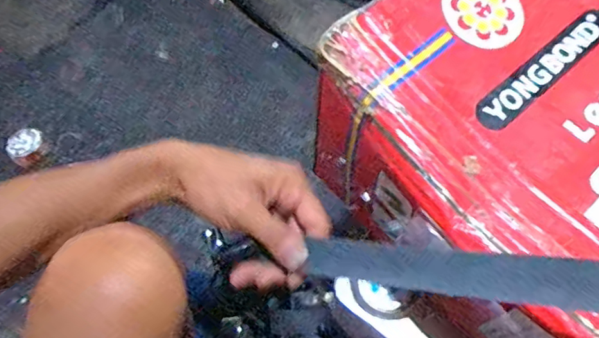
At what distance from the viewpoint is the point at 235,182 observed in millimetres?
352

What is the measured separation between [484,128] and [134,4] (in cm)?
86.2

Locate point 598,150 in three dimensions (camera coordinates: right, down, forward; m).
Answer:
(0.210, -0.013, 0.368)

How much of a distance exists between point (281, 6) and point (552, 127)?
817 mm

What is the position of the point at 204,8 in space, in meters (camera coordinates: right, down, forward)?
(-0.197, -0.332, 1.050)

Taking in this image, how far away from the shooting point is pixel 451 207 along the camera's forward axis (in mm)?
352

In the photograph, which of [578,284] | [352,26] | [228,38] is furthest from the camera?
[228,38]

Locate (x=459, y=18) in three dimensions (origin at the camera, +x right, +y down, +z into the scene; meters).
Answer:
(0.123, -0.116, 0.399)

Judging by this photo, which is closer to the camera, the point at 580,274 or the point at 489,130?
the point at 580,274

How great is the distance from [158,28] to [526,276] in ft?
3.037

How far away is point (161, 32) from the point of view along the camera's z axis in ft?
3.343

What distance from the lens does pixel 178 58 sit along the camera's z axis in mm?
1012

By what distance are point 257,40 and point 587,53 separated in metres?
0.739

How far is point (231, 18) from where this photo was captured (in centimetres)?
105.0

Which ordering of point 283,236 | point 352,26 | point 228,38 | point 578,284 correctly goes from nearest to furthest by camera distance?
1. point 578,284
2. point 283,236
3. point 352,26
4. point 228,38

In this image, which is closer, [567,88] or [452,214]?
[452,214]

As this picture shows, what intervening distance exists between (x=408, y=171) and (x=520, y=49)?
0.136m

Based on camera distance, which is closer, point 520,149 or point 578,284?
point 578,284

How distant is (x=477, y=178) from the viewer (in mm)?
359

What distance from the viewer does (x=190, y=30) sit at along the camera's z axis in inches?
40.95

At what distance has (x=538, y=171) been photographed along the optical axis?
14.33 inches

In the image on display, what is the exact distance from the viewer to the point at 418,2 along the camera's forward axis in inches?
15.68

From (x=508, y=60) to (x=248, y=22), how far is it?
0.741 metres
